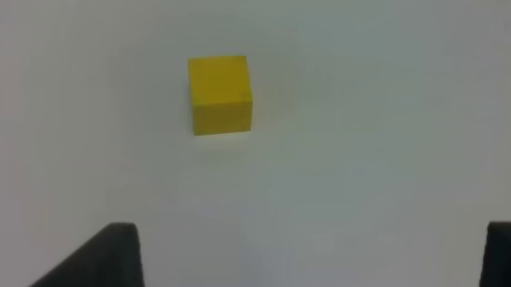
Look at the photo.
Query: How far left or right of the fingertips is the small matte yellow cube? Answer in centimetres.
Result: Left 5.6 cm.
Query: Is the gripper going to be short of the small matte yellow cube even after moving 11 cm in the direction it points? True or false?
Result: True.
